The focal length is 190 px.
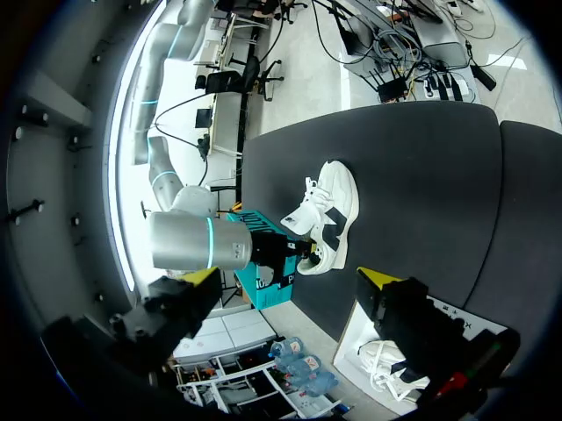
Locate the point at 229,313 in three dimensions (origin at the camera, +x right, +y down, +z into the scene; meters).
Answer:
(-1.097, 2.122, 3.090)

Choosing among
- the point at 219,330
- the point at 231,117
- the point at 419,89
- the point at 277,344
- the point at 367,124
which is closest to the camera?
the point at 367,124

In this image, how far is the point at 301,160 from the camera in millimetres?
607

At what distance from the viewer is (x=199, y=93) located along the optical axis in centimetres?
257.8

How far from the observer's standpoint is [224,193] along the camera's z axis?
332.7 cm

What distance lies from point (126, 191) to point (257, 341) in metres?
3.449

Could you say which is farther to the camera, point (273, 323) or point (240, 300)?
point (240, 300)

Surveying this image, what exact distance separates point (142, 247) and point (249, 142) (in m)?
3.233

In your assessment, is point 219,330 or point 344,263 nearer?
point 344,263

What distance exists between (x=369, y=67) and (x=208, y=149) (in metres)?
2.610

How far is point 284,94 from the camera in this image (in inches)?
79.99

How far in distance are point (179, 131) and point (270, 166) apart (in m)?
2.756

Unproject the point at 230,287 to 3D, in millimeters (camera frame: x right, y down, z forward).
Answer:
(-1196, 1775, 3648)

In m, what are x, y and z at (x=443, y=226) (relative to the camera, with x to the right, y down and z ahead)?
(0.286, 0.037, 0.243)

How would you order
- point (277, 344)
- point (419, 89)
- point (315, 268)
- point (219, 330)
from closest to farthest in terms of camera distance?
point (315, 268) < point (419, 89) < point (277, 344) < point (219, 330)

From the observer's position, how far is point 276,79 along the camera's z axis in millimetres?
2046

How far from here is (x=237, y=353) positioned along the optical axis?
2166 millimetres

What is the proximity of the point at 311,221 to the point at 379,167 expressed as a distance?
196 millimetres

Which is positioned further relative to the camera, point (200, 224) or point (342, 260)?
point (342, 260)

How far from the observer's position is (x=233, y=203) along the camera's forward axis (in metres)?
3.462

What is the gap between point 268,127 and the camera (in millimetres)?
2469

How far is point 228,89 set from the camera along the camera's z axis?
2020mm

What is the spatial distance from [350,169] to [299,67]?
6.534 feet
